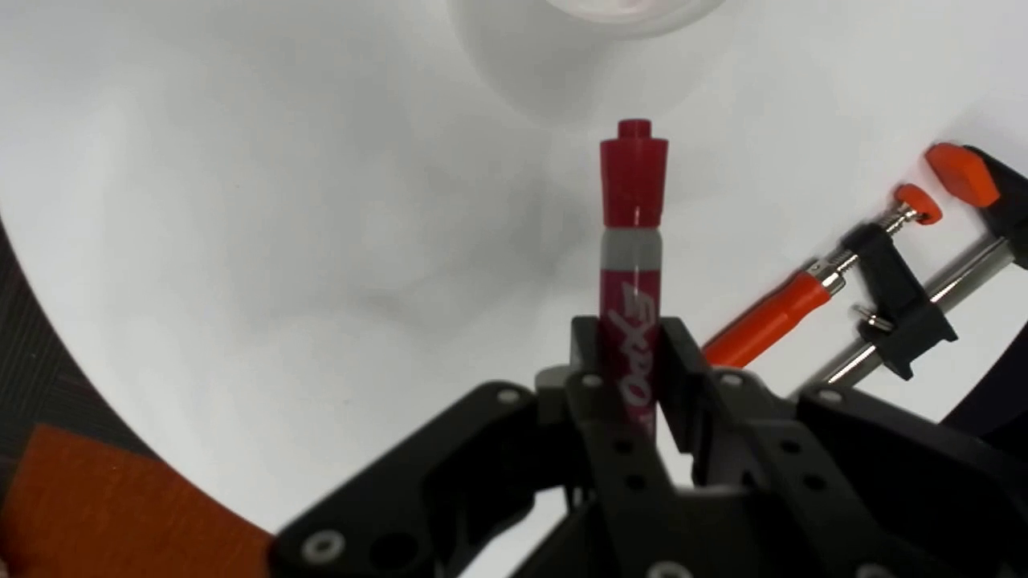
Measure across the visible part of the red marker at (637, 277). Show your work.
True span: about 1.5 cm
Opposite edges: (600, 276), (660, 278)
Span in pixels = sqrt((660 - 600)^2 + (278 - 276)^2) = 60 px
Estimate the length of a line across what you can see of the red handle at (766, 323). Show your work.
True span: about 2.3 cm
Opposite edges: (754, 308), (778, 339)
Span in pixels = sqrt((778 - 754)^2 + (339 - 308)^2) = 39 px
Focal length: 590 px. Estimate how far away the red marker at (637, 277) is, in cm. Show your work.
Distance from the camera = focal length * true span / span in pixels = 590 * 1.5 / 60 = 14.8 cm
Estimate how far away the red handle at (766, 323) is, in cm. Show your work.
Distance from the camera = focal length * true span / span in pixels = 590 * 2.3 / 39 = 34.8 cm
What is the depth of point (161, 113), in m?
0.268
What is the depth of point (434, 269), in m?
0.320
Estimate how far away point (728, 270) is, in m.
0.351
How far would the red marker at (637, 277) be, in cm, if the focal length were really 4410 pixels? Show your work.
Distance from the camera = focal length * true span / span in pixels = 4410 * 1.5 / 60 = 110.2 cm
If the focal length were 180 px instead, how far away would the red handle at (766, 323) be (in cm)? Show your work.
Distance from the camera = focal length * true span / span in pixels = 180 * 2.3 / 39 = 10.6 cm
